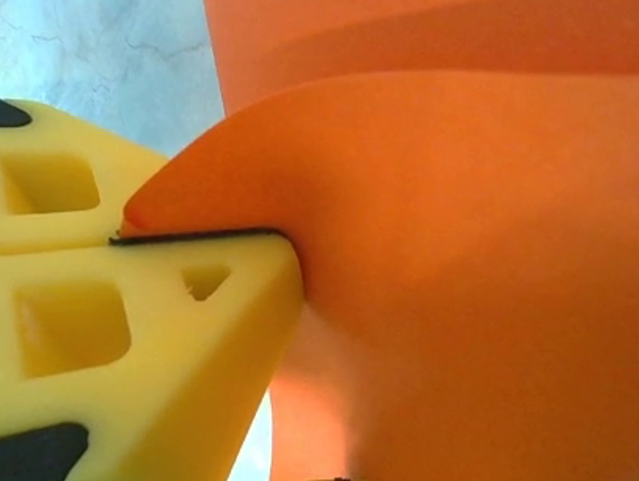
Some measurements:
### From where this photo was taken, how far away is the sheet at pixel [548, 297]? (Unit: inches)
2.2 in

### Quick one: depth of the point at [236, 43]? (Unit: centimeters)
8.2 cm

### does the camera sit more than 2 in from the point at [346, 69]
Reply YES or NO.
YES

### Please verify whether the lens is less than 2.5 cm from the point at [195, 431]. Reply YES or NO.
NO

